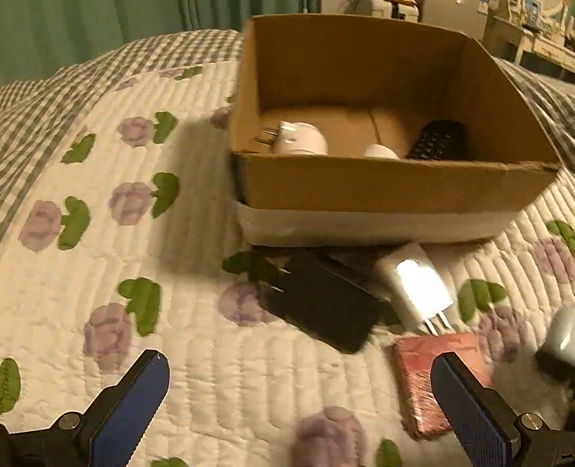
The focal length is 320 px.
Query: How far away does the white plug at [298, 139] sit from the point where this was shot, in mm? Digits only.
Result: 245
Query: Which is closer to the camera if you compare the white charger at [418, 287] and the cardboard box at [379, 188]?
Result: cardboard box
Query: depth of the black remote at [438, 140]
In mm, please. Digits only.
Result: 274
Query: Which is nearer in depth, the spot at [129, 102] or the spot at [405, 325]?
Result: spot at [405, 325]
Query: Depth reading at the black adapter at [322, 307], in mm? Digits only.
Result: 186
